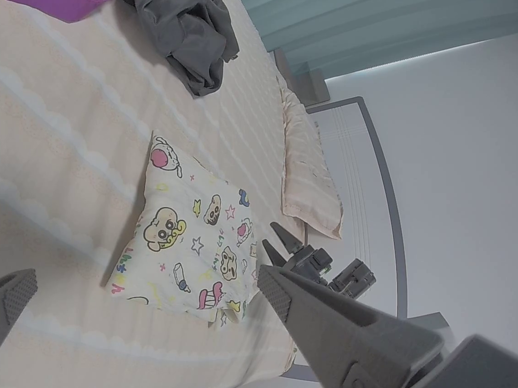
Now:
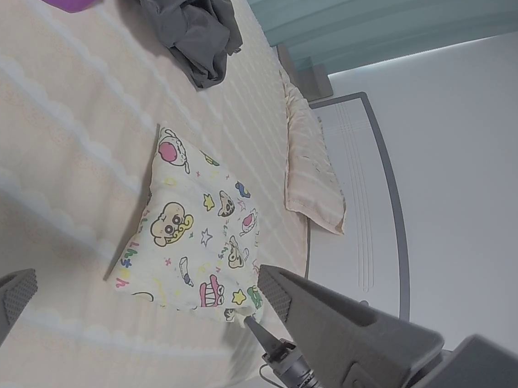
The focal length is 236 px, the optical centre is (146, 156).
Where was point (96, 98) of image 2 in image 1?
[94, 108]
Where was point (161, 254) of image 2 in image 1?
[155, 259]
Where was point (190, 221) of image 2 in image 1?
[183, 226]
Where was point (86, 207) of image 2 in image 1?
[84, 216]
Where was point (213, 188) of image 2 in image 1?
[206, 193]
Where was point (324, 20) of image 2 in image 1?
[321, 25]
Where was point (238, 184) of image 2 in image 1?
[240, 191]
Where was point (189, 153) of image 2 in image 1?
[181, 159]
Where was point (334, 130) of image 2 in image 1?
[331, 134]
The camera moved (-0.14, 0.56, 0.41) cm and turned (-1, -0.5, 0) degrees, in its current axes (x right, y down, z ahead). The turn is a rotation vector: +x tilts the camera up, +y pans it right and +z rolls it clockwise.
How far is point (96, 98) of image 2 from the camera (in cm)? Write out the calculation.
Same point in image 1: (94, 108)
Lens distortion: small
Without the rotation = (94, 108) rotated by (1, 0.5, 0) degrees = (96, 104)
Parallax in y = 104 - 98 = 6 px, too small to triangulate
Depth: about 23.9 cm
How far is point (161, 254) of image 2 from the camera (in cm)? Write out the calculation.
Same point in image 1: (155, 259)
Lens distortion: too large to triangulate
Depth: about 21.3 cm
